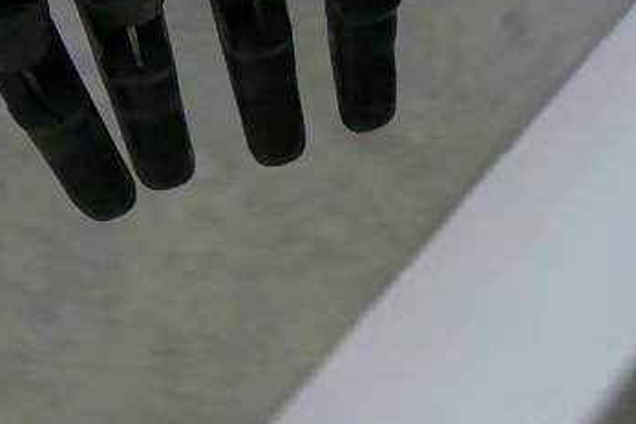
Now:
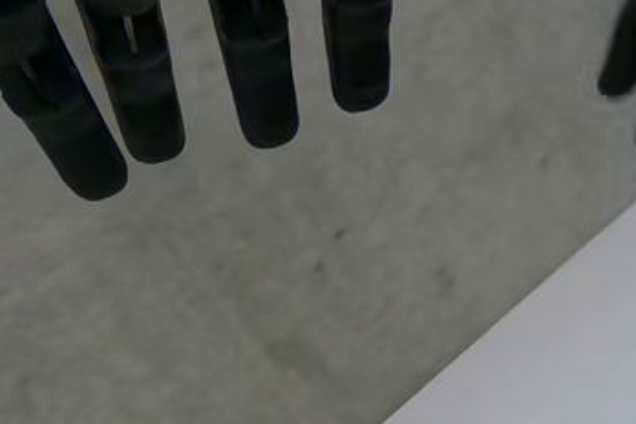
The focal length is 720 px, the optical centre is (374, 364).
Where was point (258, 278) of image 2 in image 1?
[312, 51]
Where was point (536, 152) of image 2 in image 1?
out of view
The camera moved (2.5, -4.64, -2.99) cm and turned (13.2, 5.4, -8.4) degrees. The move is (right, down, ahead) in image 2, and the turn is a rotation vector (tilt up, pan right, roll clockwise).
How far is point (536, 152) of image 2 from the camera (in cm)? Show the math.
Match in image 1: out of view, so can't triangulate
Depth by eye ≈ 80.6 cm
